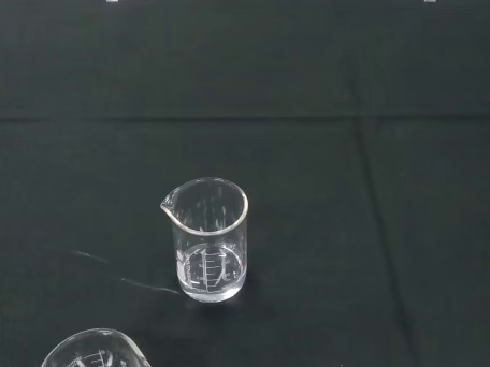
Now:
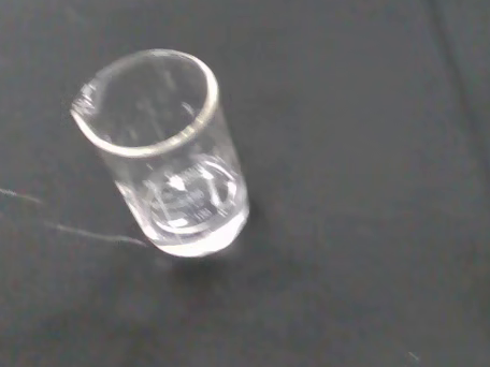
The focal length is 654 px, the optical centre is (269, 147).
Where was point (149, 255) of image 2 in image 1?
[181, 300]
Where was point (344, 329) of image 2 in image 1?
[302, 350]
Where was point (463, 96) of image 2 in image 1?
[380, 221]
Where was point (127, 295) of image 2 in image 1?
[169, 322]
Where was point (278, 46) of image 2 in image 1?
[266, 176]
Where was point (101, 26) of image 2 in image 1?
[146, 148]
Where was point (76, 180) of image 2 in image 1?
[133, 249]
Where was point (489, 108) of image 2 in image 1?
[395, 231]
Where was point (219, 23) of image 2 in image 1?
[227, 156]
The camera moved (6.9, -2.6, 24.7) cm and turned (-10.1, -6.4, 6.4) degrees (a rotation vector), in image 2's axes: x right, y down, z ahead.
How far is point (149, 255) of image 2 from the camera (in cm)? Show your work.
Match in image 1: (181, 300)
Lens distortion: small
With the camera's turn undone = (181, 300) rotated by (10.1, 6.4, -6.4) degrees = (267, 186)
Disparity in x = 267 - 149 = 118 px
Pixels from centre = 267 - 269 = -2 px
Depth = (focal length · move right - pixels from centre · move ahead) / disparity = (654 · 6.9 - (-2) · 24.7) / 118 = (4512.6 - (-49.4)) / 118 = 4562 / 118 = 38.7 cm
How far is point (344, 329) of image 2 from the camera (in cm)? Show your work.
Match in image 1: (302, 350)
Lens distortion: small
With the camera's turn undone = (302, 350) rotated by (10.1, 6.4, -6.4) degrees = (389, 222)
Disparity in y = 222 - 329 = -107 px
Pixels from centre = 222 - 147 = 75 px
Depth = (focal length · move down - pixels from centre · move ahead) / disparity = (654 · (-2.6) - 75 · 24.7) / (-107) = (-1700.4 - 1852.5) / (-107) = -3552.9 / (-107) = 33.2 cm
